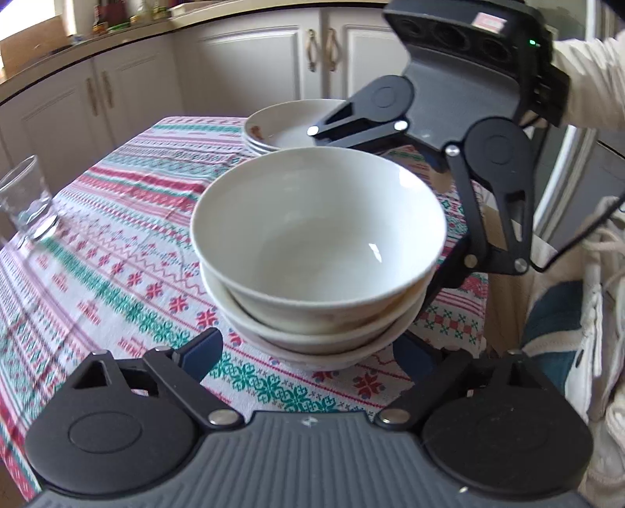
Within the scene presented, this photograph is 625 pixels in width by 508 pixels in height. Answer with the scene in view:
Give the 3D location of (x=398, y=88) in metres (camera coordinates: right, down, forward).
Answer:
(0.061, -0.121, 0.169)

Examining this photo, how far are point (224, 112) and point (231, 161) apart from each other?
865 mm

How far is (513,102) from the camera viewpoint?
11.9cm

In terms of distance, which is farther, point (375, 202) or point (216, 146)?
point (216, 146)

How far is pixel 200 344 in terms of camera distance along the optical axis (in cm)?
12.1

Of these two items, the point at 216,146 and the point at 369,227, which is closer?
the point at 369,227

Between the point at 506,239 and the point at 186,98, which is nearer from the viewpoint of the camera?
the point at 506,239

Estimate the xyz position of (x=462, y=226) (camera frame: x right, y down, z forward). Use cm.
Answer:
(14.4, -3.5, 24.7)

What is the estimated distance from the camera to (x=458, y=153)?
143mm

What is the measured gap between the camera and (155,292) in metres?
0.208

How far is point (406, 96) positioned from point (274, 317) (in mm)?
166

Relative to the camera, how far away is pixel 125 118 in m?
0.819

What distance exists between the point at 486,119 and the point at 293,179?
0.123 m

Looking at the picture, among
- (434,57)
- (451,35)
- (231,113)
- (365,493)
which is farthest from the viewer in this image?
(231,113)

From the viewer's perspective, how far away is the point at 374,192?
0.155 meters

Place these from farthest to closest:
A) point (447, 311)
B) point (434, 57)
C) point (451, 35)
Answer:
point (447, 311) → point (434, 57) → point (451, 35)

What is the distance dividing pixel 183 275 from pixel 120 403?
177mm

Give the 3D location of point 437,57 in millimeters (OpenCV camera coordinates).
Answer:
(80, -129, 136)

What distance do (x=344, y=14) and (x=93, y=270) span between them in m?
0.879

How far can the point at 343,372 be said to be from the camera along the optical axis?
0.538 ft

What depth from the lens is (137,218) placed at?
27.8 cm

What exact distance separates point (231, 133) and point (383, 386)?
16.23 inches

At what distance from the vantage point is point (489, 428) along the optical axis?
0.046 m
